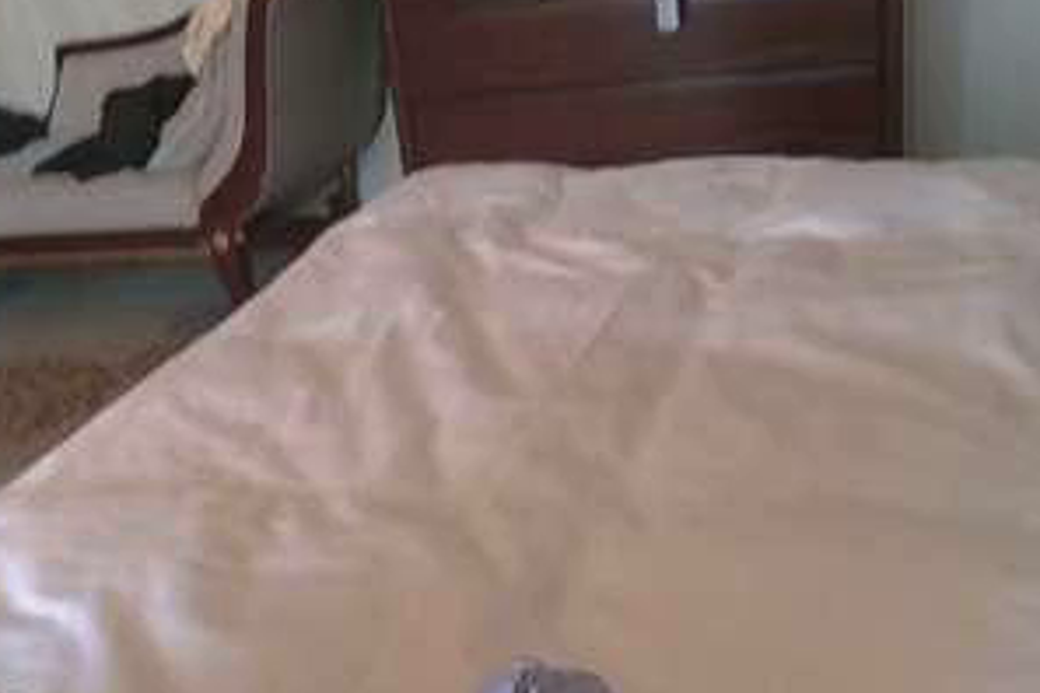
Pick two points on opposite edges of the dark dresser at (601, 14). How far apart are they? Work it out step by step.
Actual size ≈ 114.4 cm
Opposite edges: (385, 20), (900, 6)
Size in pixels = sqrt((900 - 385)^2 + (20 - 6)^2) = 515 px
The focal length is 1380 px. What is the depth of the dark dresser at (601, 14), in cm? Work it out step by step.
Distance = focal length * actual size / size in pixels = 1380 * 114.4 / 515 = 306.5 cm
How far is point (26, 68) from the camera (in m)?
4.16
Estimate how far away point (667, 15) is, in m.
2.94
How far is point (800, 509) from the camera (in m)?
0.86
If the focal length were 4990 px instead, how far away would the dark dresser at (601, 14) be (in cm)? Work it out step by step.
Distance = focal length * actual size / size in pixels = 4990 * 114.4 / 515 = 1108.5 cm
